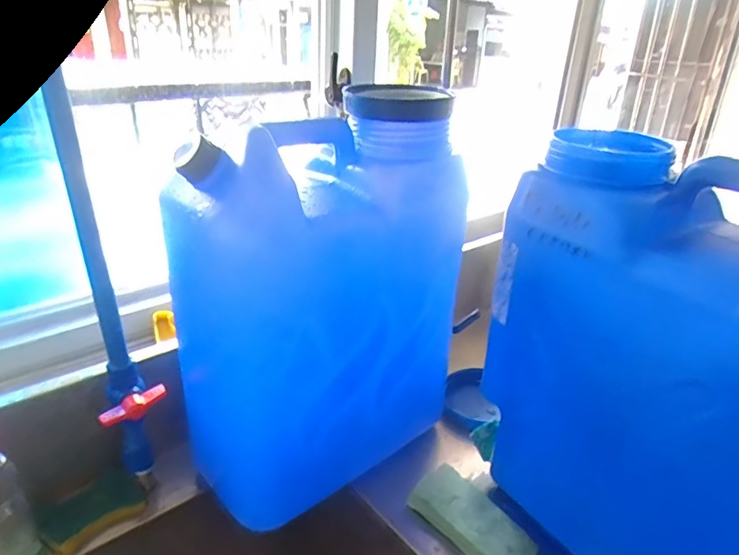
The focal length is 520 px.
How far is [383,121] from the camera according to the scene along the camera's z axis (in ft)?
1.714

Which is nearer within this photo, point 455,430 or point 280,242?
point 280,242

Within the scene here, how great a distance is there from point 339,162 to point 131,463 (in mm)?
418

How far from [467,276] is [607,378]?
0.590 m

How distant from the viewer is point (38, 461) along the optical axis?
0.557 metres

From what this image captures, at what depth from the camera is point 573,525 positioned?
0.508 m

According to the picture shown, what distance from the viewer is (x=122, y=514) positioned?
58.6 centimetres

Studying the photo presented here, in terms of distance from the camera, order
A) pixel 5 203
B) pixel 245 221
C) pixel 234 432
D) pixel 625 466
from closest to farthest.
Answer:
pixel 245 221 < pixel 625 466 < pixel 234 432 < pixel 5 203

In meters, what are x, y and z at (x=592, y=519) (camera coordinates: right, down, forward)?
(0.210, 0.228, 0.490)

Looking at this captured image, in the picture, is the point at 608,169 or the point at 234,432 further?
the point at 234,432

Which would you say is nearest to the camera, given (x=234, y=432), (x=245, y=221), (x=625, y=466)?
(x=245, y=221)

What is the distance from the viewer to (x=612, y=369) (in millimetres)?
444

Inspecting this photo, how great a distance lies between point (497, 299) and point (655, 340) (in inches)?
6.92

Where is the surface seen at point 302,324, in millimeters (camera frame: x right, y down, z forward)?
(-61, 42, 471)

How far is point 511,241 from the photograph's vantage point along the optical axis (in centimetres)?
51.5

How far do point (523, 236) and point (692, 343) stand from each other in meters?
0.168

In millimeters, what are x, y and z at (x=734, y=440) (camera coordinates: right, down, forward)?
(287, 128, 409)

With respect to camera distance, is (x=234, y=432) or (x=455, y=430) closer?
(x=234, y=432)

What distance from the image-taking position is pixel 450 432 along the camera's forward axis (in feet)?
2.506

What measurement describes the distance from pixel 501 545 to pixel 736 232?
14.85 inches

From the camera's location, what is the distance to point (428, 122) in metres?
0.519

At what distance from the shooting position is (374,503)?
611 millimetres

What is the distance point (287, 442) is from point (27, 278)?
47.5 cm
